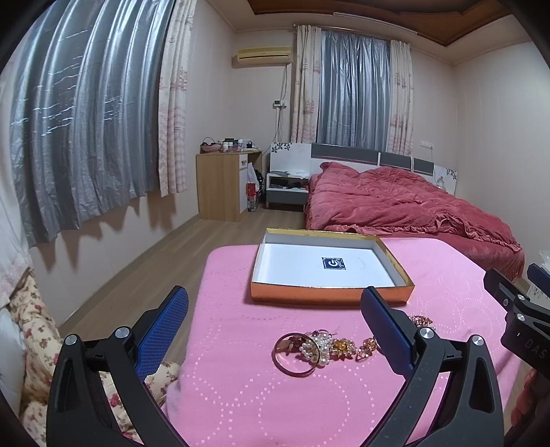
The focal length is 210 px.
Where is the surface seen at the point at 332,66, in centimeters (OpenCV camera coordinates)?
(61.4, -172.7, 167.4)

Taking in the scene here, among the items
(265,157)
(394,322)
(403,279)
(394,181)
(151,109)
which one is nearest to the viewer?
(394,322)

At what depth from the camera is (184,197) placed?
1.51 m

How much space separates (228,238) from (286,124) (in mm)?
1386

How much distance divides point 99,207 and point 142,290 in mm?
454

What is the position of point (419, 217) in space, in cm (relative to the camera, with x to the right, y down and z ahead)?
(61.4, -5.8, 73.7)

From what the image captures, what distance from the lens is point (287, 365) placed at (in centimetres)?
17.5

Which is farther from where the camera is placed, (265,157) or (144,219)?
(265,157)

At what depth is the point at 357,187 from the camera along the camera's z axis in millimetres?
1281

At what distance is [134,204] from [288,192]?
1.35 meters

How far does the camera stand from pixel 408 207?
2.509 feet

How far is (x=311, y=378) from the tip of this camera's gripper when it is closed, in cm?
11.4

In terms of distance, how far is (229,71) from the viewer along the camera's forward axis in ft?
5.85

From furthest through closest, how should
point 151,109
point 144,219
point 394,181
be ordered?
1. point 394,181
2. point 144,219
3. point 151,109

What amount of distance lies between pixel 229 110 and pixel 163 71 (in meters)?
1.28

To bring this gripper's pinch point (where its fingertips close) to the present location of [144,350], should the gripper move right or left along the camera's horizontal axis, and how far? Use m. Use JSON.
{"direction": "left", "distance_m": 0.047}

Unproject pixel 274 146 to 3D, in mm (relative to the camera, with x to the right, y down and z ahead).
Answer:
(2, -880, 2084)

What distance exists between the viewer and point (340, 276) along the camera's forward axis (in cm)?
31.7

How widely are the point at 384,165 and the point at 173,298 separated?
230.0 centimetres

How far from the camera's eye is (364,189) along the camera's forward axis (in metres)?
1.21

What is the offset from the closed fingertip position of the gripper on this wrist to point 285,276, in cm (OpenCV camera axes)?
(1.8, 3.5, 18.6)

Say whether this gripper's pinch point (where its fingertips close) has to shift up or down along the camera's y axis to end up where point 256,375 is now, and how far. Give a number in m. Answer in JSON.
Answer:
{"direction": "down", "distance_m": 0.100}

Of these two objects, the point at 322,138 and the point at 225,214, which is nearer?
the point at 225,214

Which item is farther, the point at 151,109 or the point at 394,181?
the point at 394,181

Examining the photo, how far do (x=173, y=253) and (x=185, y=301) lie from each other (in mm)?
1270

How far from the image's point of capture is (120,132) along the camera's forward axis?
70.4 cm

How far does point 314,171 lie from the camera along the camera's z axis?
6.869 feet
